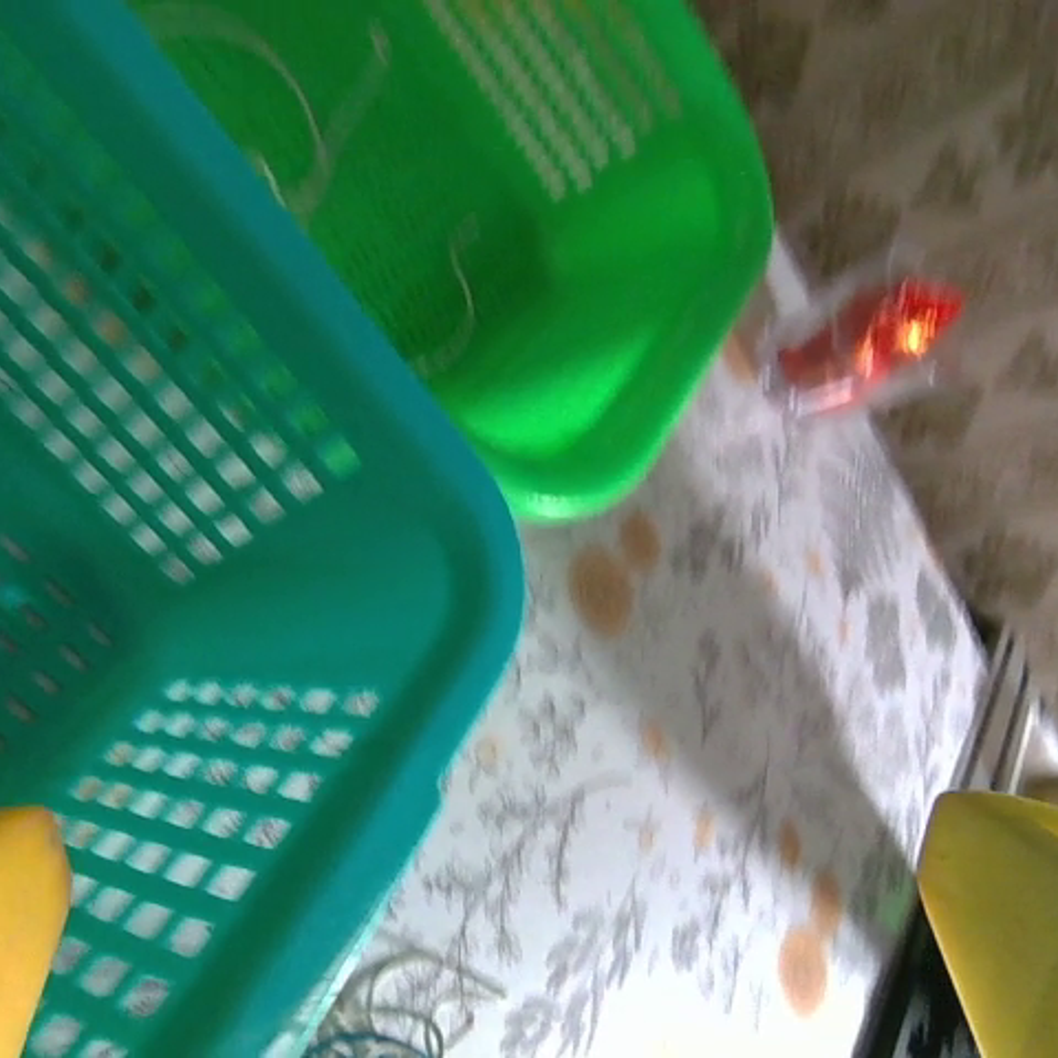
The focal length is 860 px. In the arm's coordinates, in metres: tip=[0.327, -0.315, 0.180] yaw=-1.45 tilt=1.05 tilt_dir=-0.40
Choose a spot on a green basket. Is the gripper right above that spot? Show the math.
Green basket: pixel (644, 378)
Spot straight below the gripper: (178, 866)
Error right in the picture: about 0.125 m
Error up in the picture: about 0.145 m
Picture right, in the arm's axes = (cos(yaw), sin(yaw)) = (cos(-1.45), sin(-1.45)) = (0.121, -0.993)
Picture up, in the arm's axes = (-sin(yaw), cos(yaw)) = (0.993, 0.121)
Move = error right * picture right + error up * picture up = 0.125 * (0.121, -0.993) + 0.145 * (0.993, 0.121) = (0.159, -0.107) m
Goal = tip + move = (0.327, -0.315) + (0.159, -0.107) = (0.486, -0.422) m
Length of the move = sqrt(0.159^2 + (-0.107)^2) = 0.192 m
Lined up (within 0.02 m)? 0.192 >= 0.02, so no
